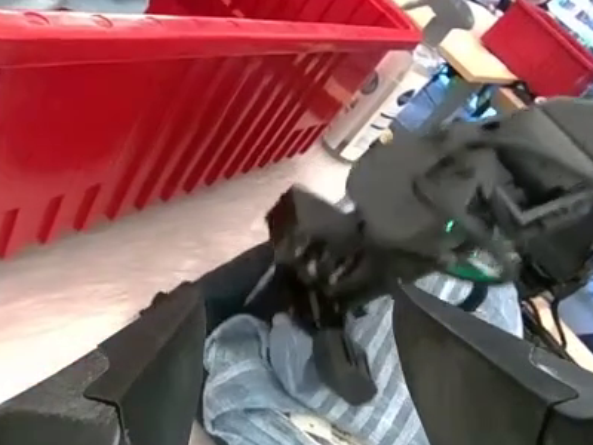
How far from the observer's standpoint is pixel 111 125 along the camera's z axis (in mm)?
286

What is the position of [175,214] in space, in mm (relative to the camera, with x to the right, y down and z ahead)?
(-122, -8, 474)

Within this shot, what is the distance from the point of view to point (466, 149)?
0.26 m

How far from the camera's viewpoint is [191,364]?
3.55 inches

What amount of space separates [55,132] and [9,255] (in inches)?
4.75

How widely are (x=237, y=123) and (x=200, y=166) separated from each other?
54mm

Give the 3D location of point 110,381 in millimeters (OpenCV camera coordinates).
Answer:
(-25, 21, 62)

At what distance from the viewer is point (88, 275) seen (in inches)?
14.67

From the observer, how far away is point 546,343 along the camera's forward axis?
69.4 cm

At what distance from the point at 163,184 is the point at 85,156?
0.13 m

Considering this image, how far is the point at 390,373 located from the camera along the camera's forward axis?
0.32 meters

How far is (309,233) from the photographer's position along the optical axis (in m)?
0.30

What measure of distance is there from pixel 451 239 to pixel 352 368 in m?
0.10

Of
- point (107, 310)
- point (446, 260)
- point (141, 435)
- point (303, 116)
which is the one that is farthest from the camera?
point (303, 116)

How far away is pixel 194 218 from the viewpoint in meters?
0.48

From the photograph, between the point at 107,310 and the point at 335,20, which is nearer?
the point at 107,310

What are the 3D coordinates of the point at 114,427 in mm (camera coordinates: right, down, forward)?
(-22, 25, 55)

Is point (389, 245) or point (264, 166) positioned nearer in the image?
point (389, 245)

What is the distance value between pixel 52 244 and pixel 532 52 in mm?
2036

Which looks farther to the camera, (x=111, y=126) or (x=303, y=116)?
(x=303, y=116)

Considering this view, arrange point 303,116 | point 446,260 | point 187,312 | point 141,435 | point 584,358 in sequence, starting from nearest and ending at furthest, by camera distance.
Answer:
1. point 141,435
2. point 187,312
3. point 446,260
4. point 303,116
5. point 584,358

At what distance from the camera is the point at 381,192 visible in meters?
0.27

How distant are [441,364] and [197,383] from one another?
47 mm
